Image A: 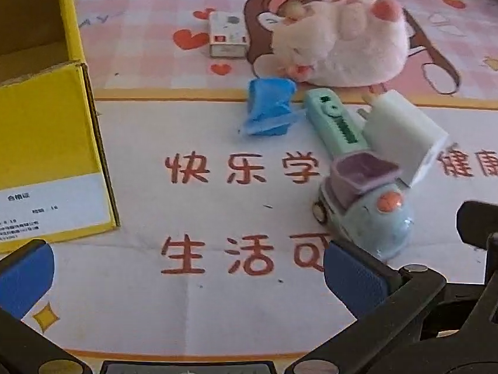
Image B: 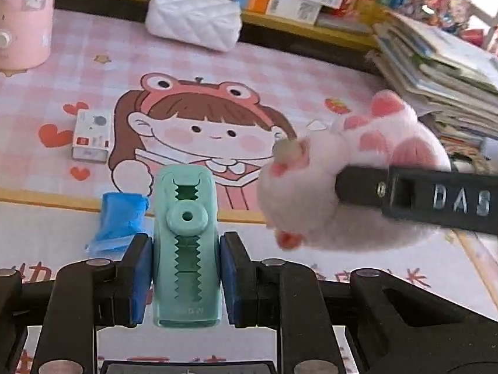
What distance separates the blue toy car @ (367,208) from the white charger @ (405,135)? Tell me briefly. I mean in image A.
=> From the blue toy car @ (367,208) to the white charger @ (405,135) it is 2.7in.
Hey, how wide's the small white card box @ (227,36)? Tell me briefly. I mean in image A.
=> The breadth of the small white card box @ (227,36) is about 1.3in.
